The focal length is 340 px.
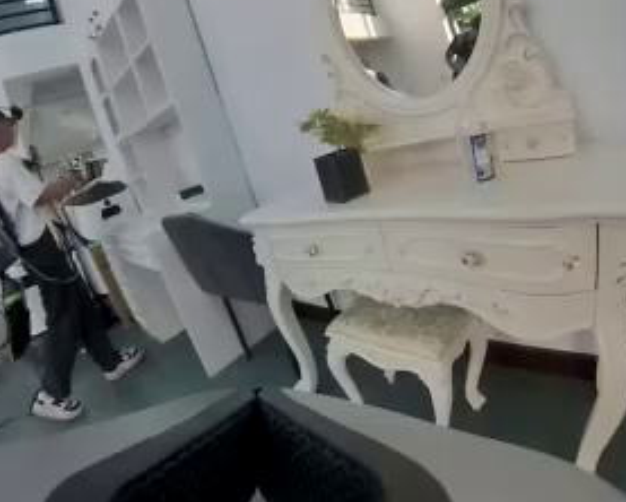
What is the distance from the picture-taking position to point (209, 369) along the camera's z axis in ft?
5.132

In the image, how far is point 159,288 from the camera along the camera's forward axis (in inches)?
76.05

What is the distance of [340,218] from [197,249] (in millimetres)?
670

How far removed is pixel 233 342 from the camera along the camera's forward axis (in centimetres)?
162.9

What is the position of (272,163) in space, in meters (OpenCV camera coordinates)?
(-0.178, -0.387, 1.468)

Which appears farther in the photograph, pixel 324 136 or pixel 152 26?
pixel 152 26

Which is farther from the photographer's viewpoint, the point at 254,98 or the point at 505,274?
the point at 254,98

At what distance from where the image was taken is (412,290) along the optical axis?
0.727 meters

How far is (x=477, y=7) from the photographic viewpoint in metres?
0.691

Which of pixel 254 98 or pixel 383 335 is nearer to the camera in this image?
pixel 383 335

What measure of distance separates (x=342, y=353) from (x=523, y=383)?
24.70 inches

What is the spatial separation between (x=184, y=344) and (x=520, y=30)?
206.9 cm

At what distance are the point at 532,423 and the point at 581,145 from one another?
2.581 feet

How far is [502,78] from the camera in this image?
28.44 inches

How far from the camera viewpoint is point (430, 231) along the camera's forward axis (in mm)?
633

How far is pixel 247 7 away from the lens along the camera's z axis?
1.132 metres

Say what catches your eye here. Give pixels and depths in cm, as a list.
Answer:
- table (498, 193): 57.6 cm

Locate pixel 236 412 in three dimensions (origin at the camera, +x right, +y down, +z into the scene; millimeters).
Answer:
(-21, 47, 93)
